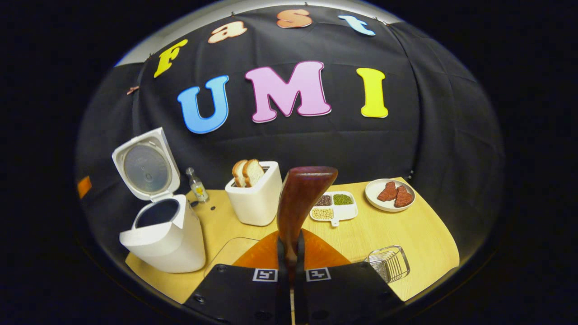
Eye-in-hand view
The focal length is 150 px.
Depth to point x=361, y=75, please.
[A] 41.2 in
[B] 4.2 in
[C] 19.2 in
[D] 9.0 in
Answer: C
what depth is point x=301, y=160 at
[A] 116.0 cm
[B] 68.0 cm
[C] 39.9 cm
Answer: B
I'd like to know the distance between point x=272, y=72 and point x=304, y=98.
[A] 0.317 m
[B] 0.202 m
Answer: B
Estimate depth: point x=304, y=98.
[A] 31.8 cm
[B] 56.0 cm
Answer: B
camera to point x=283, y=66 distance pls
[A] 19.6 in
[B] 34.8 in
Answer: A
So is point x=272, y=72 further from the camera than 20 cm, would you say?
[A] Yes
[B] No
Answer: A
